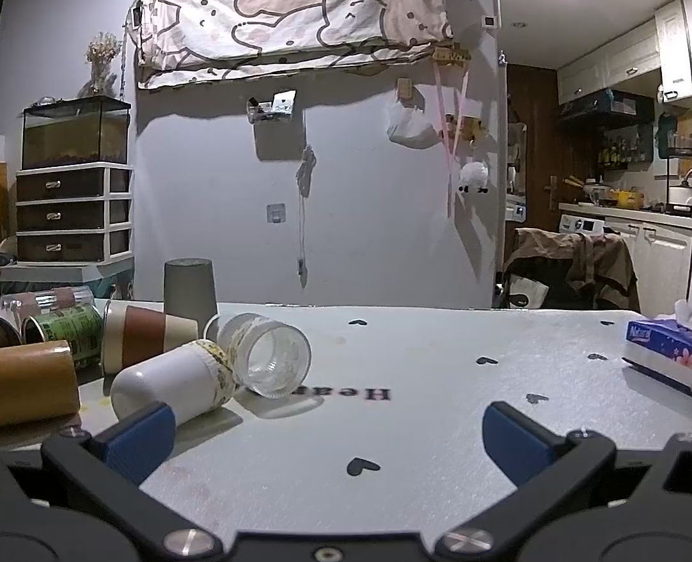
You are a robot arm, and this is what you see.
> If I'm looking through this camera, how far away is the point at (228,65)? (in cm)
Roughly 127.7 centimetres
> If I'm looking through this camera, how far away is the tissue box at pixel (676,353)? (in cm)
Roughly 43.6 centimetres
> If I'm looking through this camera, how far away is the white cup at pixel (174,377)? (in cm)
Roughly 36.3 centimetres
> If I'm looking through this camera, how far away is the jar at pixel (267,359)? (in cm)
Roughly 44.6 centimetres
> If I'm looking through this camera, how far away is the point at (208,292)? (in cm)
Roughly 56.8 centimetres
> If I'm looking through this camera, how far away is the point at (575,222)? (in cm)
Roughly 293.6 centimetres
